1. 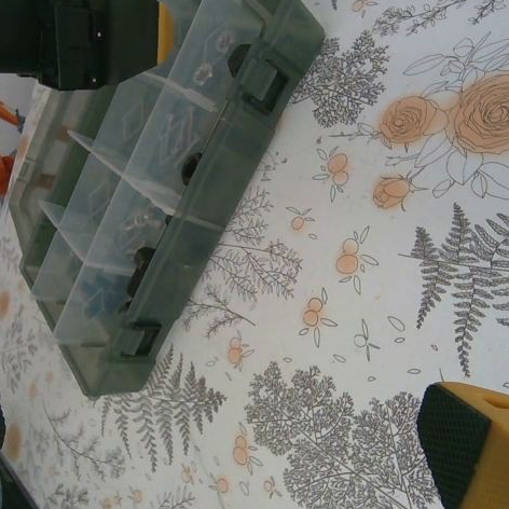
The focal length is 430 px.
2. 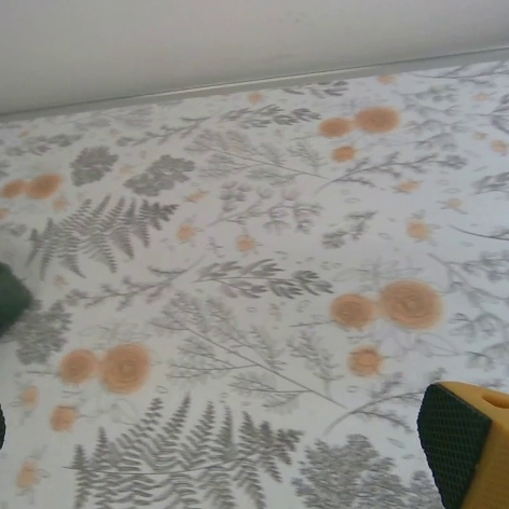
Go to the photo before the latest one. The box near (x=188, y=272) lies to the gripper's left.
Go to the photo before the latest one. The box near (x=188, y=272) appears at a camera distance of 30 cm.
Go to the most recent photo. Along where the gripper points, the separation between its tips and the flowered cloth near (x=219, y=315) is 21 cm.
